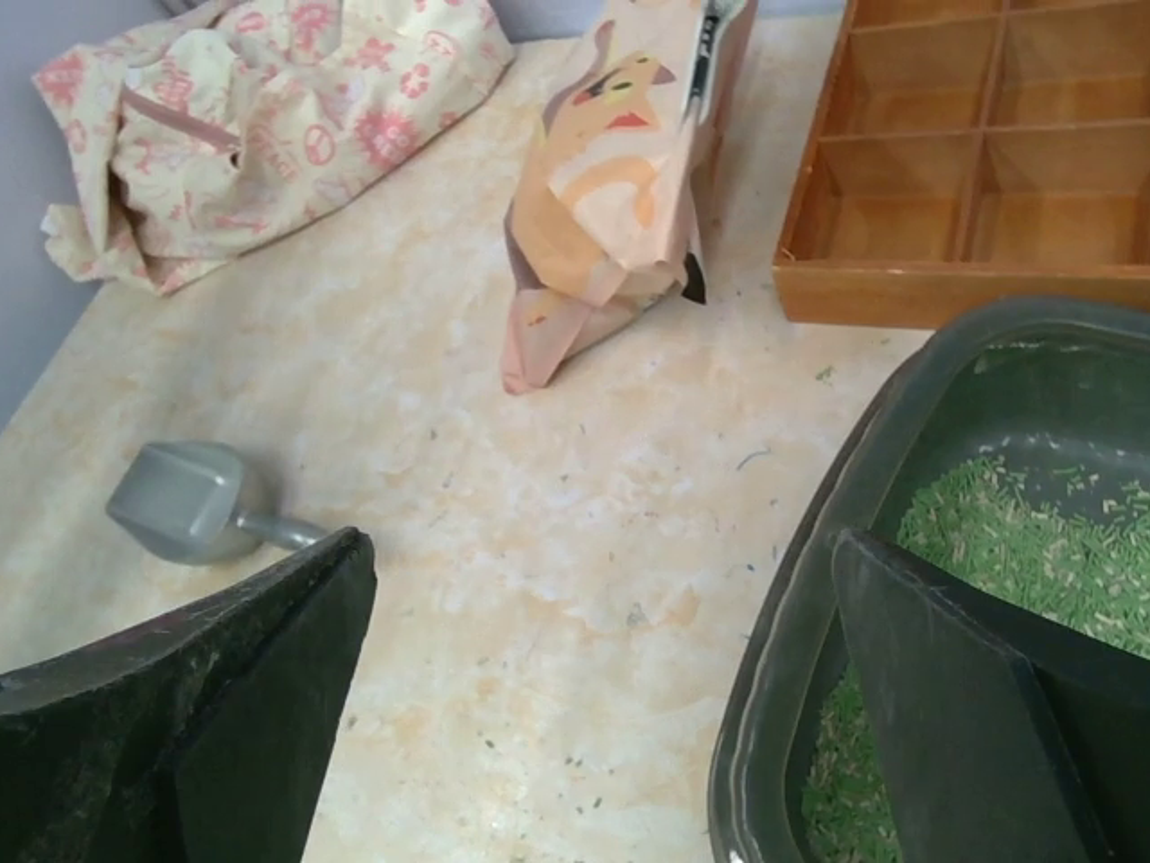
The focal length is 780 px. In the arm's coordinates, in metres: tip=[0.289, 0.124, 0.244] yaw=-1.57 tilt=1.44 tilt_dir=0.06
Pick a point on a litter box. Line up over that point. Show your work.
Litter box: pixel (802, 592)
Going straight down, the gripper lands at: (748, 688)
Offset right in the picture ~ 0.021 m
Offset up in the picture ~ 0.027 m
Picture right, in the arm's axes = (cos(yaw), sin(yaw)) = (cos(-1.57), sin(-1.57)) = (0.001, -1.000)
Picture up, in the arm's axes = (-sin(yaw), cos(yaw)) = (1.000, 0.001)
Move = offset right * picture right + offset up * picture up = 0.021 * (0.001, -1.000) + 0.027 * (1.000, 0.001) = (0.027, -0.021) m
Target = tip + move = (0.289, 0.124) + (0.027, -0.021) = (0.316, 0.103) m
Distance to move = sqrt(0.027**2 + (-0.021)**2) = 0.034 m
Lined up already (within 0.02 m)? 0.034 >= 0.02, so no
